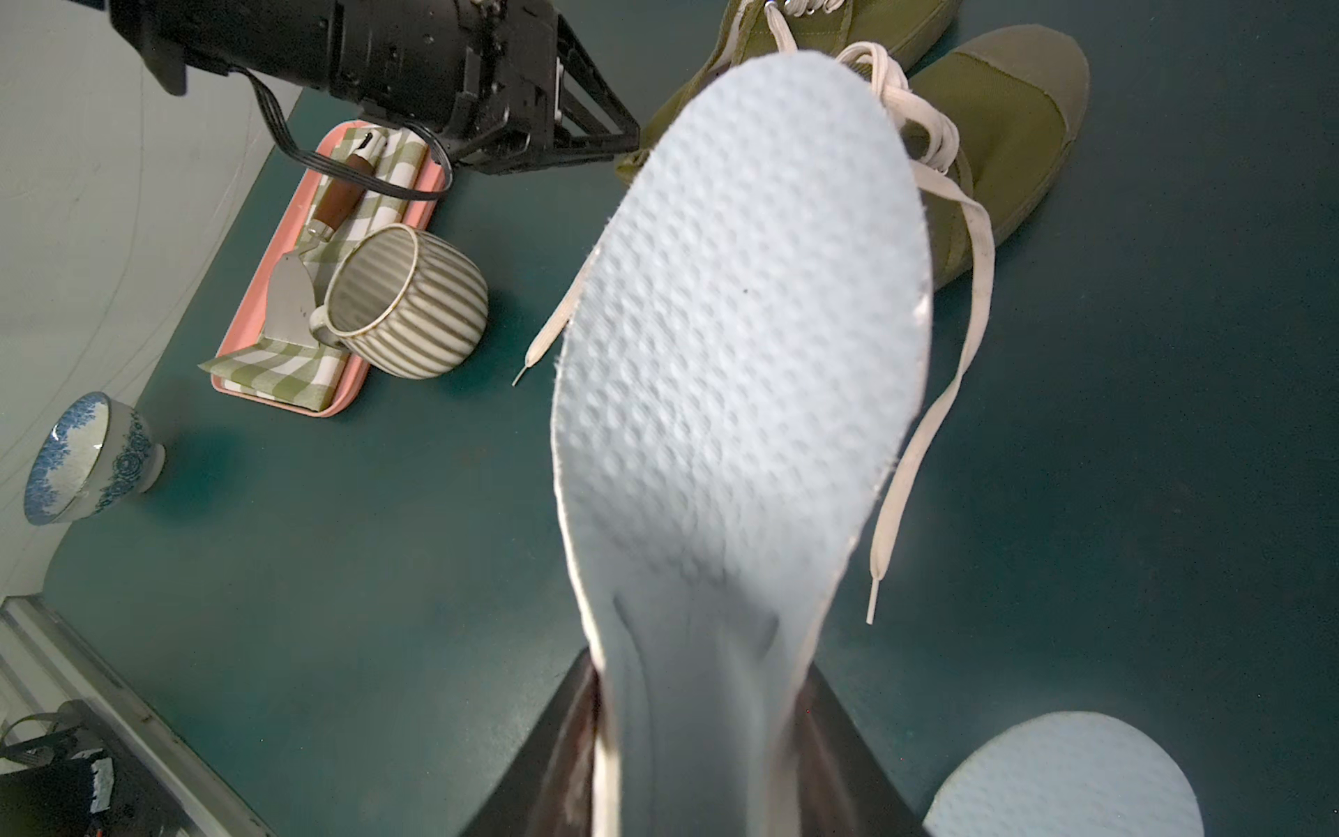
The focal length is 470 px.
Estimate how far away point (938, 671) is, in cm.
22.7
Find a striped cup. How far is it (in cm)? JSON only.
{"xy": [402, 312], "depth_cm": 32.4}
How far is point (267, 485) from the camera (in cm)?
42.5
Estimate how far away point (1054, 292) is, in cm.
26.1
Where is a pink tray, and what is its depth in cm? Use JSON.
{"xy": [244, 333], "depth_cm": 49.7}
